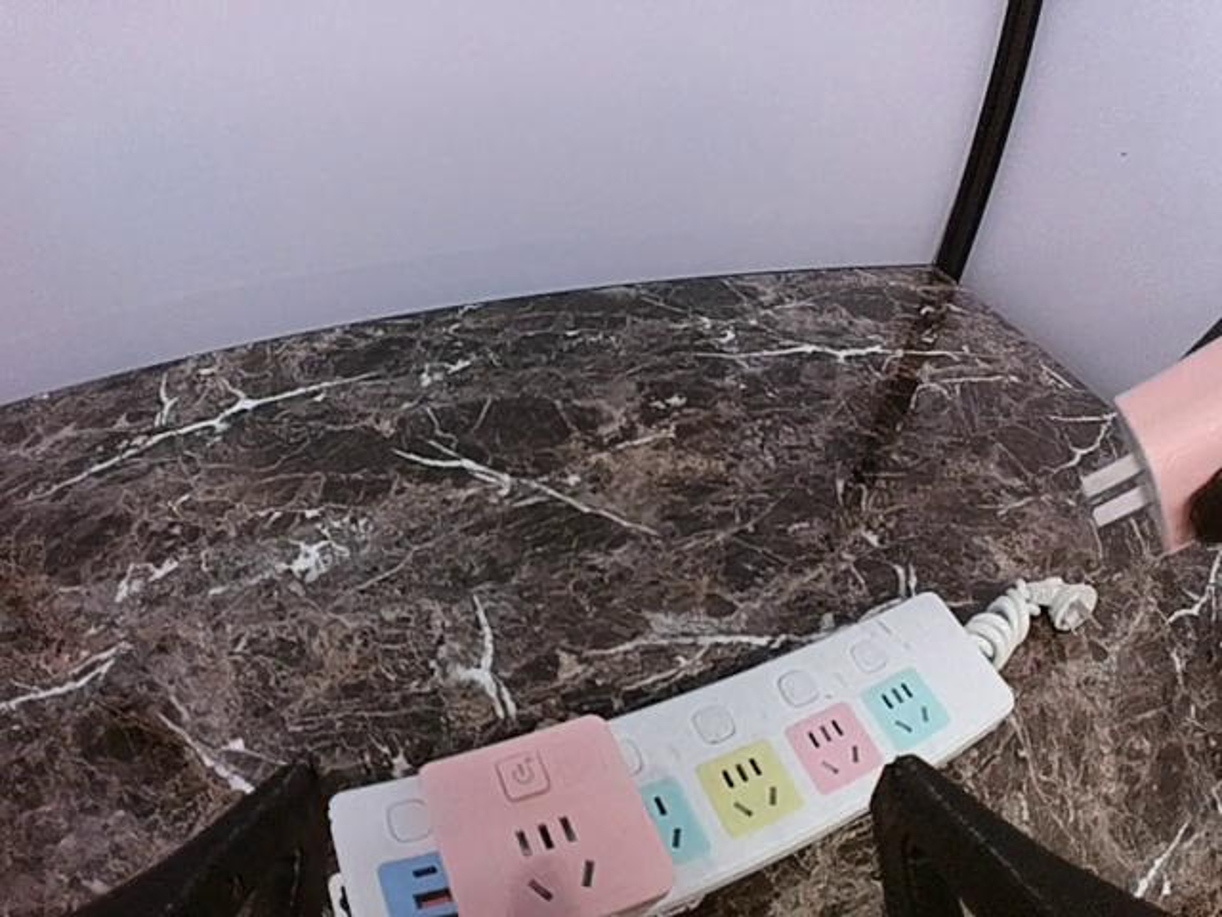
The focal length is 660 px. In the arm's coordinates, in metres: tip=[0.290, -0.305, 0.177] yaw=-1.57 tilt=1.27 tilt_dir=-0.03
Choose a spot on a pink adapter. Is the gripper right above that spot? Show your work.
Pink adapter: pixel (545, 831)
Where the gripper would land: (582, 898)
Error right in the image ≈ -0.010 m
Error up in the image ≈ 0.019 m
Image right, in the arm's axes = (cos(yaw), sin(yaw)) = (cos(-1.57), sin(-1.57)) = (0.001, -1.000)
Image up, in the arm's axes = (-sin(yaw), cos(yaw)) = (1.000, 0.001)
Move = error right × image right + error up × image up = -0.010 × (0.001, -1.000) + 0.019 × (1.000, 0.001) = (0.019, 0.010) m
Goal = tip + move = (0.290, -0.305) + (0.019, 0.010) = (0.309, -0.295) m
Length of the move = √(0.019² + 0.010²) = 0.021 m
Lined up (within 0.02 m)? 0.021 ≥ 0.02, so no
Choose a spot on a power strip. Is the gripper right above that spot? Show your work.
Power strip: pixel (749, 765)
Where the gripper would land: (582, 898)
Error right in the image ≈ 0.069 m
Error up in the image ≈ 0.064 m
Image right, in the arm's axes = (cos(yaw), sin(yaw)) = (cos(-1.57), sin(-1.57)) = (0.001, -1.000)
Image up, in the arm's axes = (-sin(yaw), cos(yaw)) = (1.000, 0.001)
Move = error right × image right + error up × image up = 0.069 × (0.001, -1.000) + 0.064 × (1.000, 0.001) = (0.064, -0.069) m
Goal = tip + move = (0.290, -0.305) + (0.064, -0.069) = (0.354, -0.374) m
Length of the move = √(0.064² + (-0.069)²) = 0.094 m
Lined up (within 0.02 m)? 0.094 ≥ 0.02, so no
